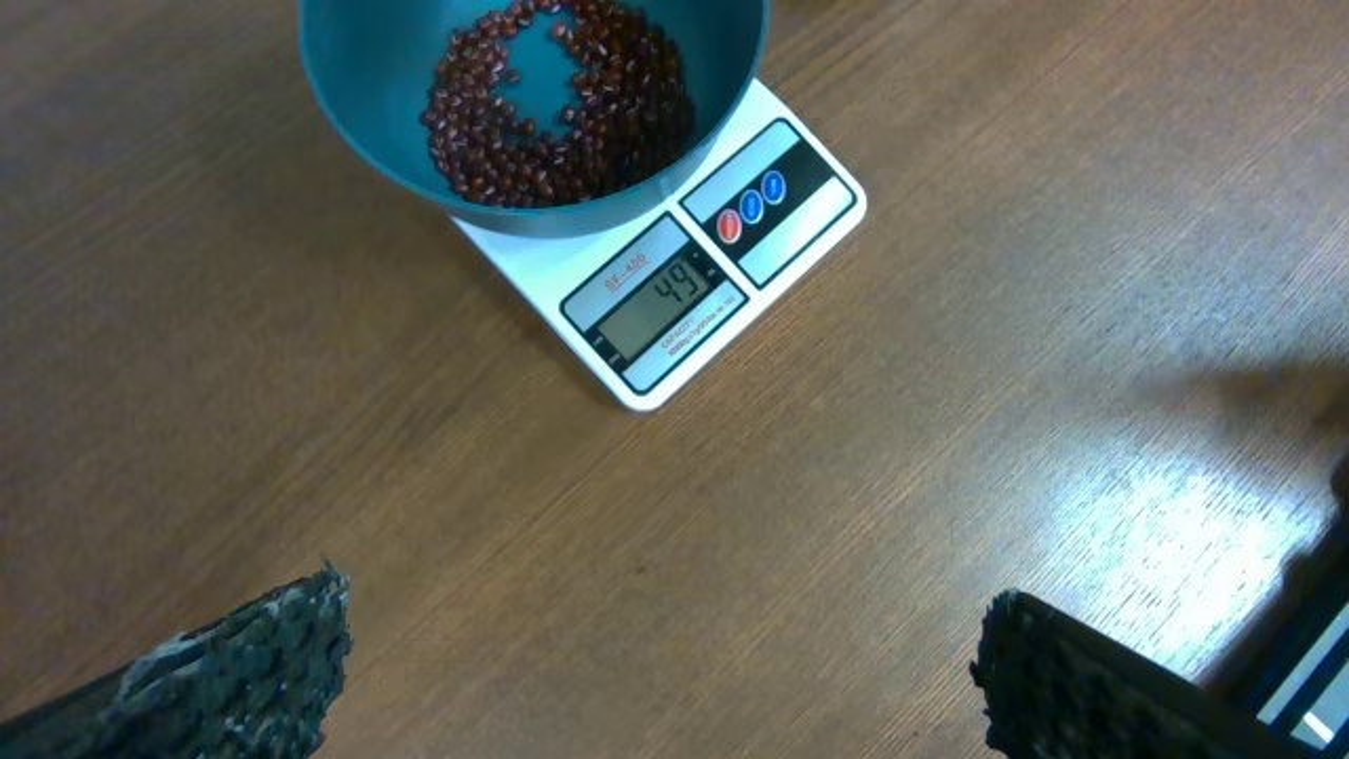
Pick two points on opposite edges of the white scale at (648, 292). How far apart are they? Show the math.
Actual span ≈ 15.5 cm
Opposite edges: (548, 323), (786, 105)
Apparent span = √((786 − 548)² + (323 − 105)²) = 323 px
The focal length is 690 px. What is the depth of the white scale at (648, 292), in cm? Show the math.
Distance from the camera = focal length × actual span / apparent span = 690 × 15.5 / 323 = 33.1 cm
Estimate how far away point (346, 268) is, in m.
0.330
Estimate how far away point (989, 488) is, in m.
0.313
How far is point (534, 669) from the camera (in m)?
0.293
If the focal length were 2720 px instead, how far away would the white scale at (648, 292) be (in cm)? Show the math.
Distance from the camera = focal length × actual span / apparent span = 2720 × 15.5 / 323 = 130.5 cm
